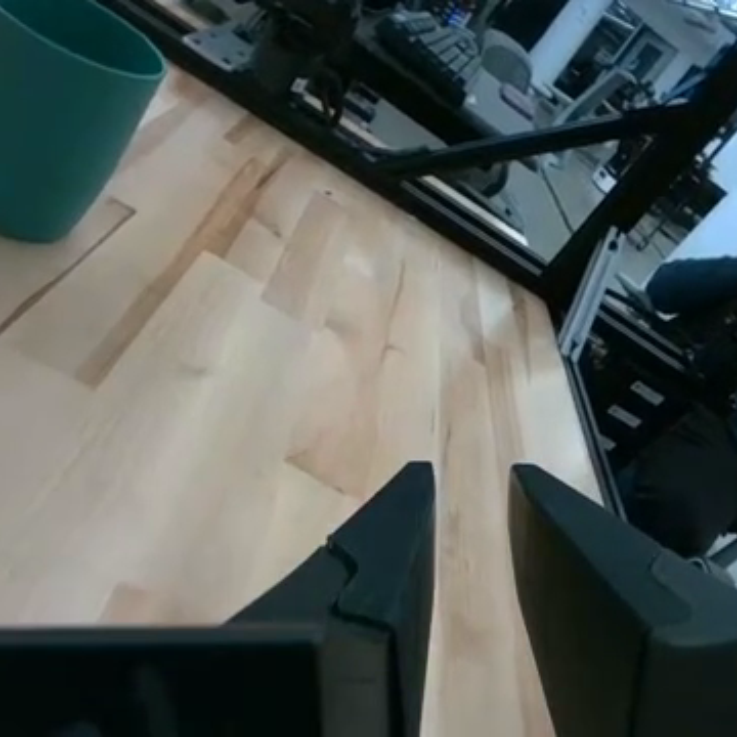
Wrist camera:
What tool-frame translation puts the tip on the green cup at (64, 70)?
(A) right: 15.2cm, down: 8.1cm, forward: 19.4cm
(B) left: 15.2cm, up: 8.1cm, forward: 19.4cm
(C) right: 15.2cm, up: 8.1cm, forward: 19.4cm
(D) left: 15.2cm, down: 8.1cm, forward: 19.4cm
Answer: (B)
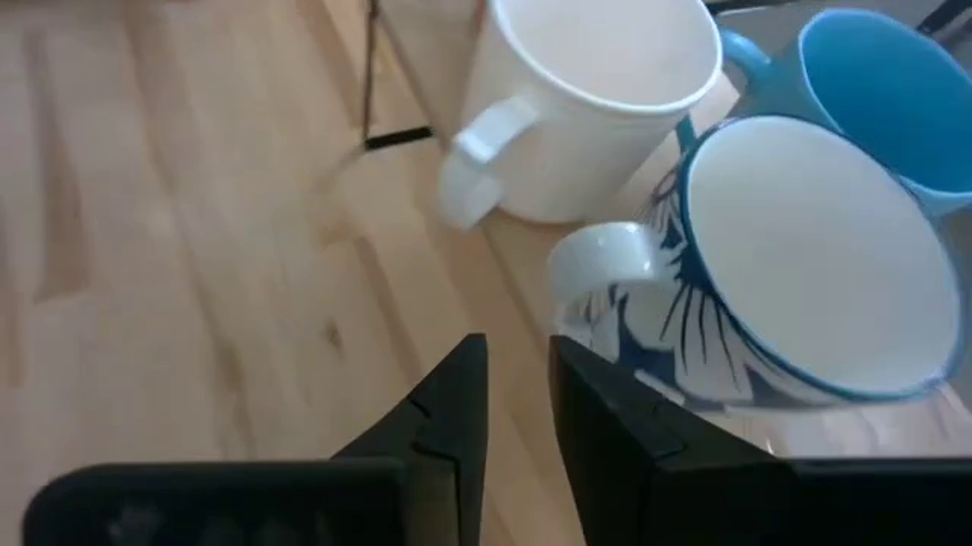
What tool-frame translation puts the tip on the white mug at (588, 105)?
(A) right: 2.3cm, up: 4.9cm, forward: 7.2cm
(B) right: 2.3cm, down: 4.9cm, forward: 7.2cm
(C) left: 2.3cm, down: 4.9cm, forward: 7.2cm
(D) left: 2.3cm, up: 4.9cm, forward: 7.2cm
Answer: (A)
